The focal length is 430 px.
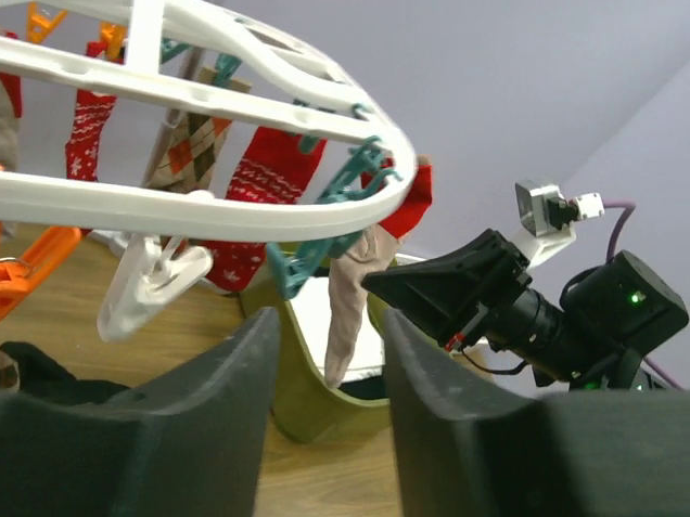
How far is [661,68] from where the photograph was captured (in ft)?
2.68

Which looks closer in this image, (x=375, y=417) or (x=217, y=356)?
(x=217, y=356)

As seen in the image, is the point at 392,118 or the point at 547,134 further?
the point at 547,134

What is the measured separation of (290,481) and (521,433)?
0.63m

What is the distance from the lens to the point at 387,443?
27.82 inches

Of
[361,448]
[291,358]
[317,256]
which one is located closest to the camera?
[317,256]

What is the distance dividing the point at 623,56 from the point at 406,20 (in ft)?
1.46

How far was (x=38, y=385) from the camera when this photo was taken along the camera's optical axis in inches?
18.90

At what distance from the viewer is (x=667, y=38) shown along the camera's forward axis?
2.530 feet

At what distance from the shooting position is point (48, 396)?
1.556 feet

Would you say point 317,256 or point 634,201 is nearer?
point 317,256

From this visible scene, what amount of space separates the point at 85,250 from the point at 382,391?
527mm

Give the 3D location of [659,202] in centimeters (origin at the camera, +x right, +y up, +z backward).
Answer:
(61.4, 11.0, -81.7)

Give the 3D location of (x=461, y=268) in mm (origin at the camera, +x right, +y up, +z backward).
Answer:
(95, -8, -347)

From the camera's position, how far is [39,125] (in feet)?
2.00

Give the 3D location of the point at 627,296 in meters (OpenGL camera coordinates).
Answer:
(0.213, -0.029, -0.316)

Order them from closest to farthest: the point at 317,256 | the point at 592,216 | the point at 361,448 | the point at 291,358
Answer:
the point at 317,256 → the point at 592,216 → the point at 291,358 → the point at 361,448

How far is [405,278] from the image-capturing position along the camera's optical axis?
0.36 m

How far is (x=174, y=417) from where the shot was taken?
6.0cm

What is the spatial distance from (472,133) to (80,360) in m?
0.75

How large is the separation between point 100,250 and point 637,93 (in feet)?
3.44

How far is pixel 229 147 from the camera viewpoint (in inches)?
28.36

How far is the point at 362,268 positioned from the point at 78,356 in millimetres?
422
